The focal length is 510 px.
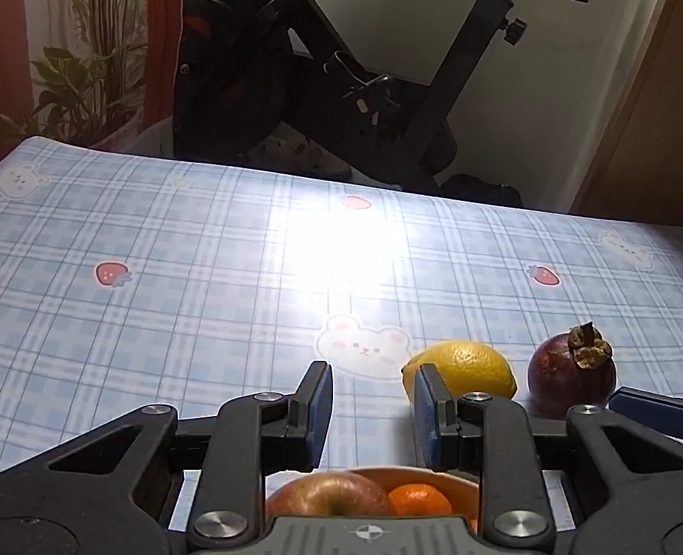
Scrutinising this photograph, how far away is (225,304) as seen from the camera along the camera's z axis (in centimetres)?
34.1

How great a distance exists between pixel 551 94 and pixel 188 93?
89.9 cm

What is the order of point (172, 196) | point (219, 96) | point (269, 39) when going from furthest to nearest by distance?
point (219, 96)
point (269, 39)
point (172, 196)

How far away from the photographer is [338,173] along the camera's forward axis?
1.199 meters

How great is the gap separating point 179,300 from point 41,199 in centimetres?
18.2

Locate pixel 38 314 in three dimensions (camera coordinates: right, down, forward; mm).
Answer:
(-207, 27, 303)

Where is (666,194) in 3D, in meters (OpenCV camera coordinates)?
(0.429, -0.107, 0.570)

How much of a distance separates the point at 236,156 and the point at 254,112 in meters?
0.138

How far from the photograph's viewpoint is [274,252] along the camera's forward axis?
388 mm

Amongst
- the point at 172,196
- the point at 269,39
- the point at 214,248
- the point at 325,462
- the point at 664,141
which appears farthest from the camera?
the point at 269,39

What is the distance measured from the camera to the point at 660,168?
55.6 centimetres

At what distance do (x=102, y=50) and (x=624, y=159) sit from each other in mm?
885

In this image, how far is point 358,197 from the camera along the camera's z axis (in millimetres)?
467

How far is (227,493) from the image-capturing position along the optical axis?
70 mm

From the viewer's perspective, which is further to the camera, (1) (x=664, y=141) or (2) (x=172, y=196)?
(1) (x=664, y=141)

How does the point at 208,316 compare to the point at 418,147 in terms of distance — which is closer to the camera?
the point at 208,316

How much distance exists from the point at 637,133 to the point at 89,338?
2.058 ft

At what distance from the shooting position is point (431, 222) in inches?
17.78

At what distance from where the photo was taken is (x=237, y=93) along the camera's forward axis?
1.105m

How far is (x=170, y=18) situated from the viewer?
91.6 cm

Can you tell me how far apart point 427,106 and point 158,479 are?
977 millimetres

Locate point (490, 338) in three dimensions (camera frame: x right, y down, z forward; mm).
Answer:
(107, 44, 356)

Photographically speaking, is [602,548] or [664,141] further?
[664,141]
